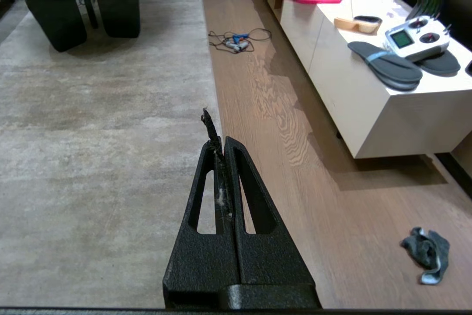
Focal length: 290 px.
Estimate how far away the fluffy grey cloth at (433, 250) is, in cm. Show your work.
Actual span ~ 11.2 cm
Opposite edges: (415, 260), (448, 243)
Span in pixels = sqrt((448 - 415)**2 + (260 - 243)**2) = 37 px
Depth = focal length * actual span / span in pixels = 290 * 11.2 / 37 = 87.8 cm
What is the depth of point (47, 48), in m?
1.877
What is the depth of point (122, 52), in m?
1.806
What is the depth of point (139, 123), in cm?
138.0
